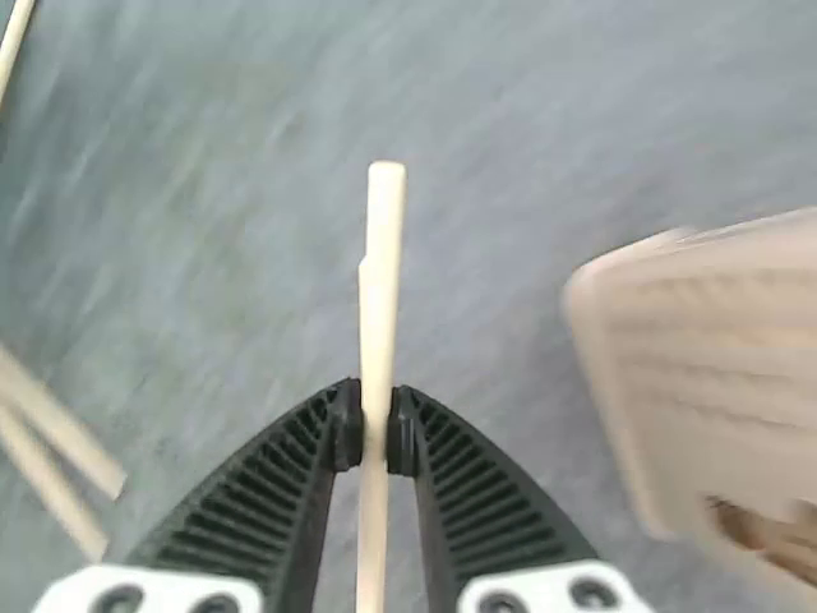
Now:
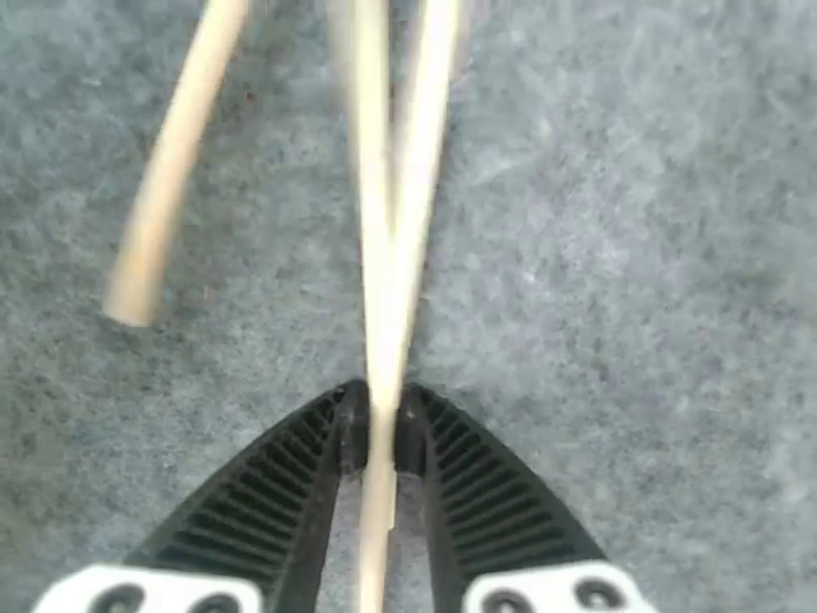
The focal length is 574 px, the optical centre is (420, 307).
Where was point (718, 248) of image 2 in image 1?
[208, 306]
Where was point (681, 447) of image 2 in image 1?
[232, 403]
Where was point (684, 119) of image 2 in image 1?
[170, 259]
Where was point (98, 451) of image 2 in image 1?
out of view
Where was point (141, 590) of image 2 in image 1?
on the gripper
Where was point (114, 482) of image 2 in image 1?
out of view
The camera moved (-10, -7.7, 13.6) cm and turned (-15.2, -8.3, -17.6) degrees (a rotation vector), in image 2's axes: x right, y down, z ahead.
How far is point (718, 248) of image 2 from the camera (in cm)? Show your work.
Match in image 1: (208, 306)
Lens distortion: small
Corrected for the turn = (208, 306) rotated by (15.2, 8.3, 17.6) degrees = (323, 102)
Parallax in x = 323 - 718 = -395 px
Pixels from centre = 323 - 420 = -97 px
Depth = (focal length * move right - pixels from centre * move ahead) / parallax = (574 * (-10) - (-97) * 13.6) / (-395) = (-5740 - (-1319.2)) / (-395) = -4420.8 / (-395) = 11.2 cm
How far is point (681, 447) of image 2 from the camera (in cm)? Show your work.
Match in image 1: (232, 403)
Lens distortion: small
Corrected for the turn = (232, 403) rotated by (15.2, 8.3, 17.6) degrees = (323, 204)
Parallax in x = 323 - 681 = -358 px
Pixels from centre = 323 - 420 = -97 px
Depth = (focal length * move right - pixels from centre * move ahead) / parallax = (574 * (-10) - (-97) * 13.6) / (-358) = (-5740 - (-1319.2)) / (-358) = -4420.8 / (-358) = 12.3 cm
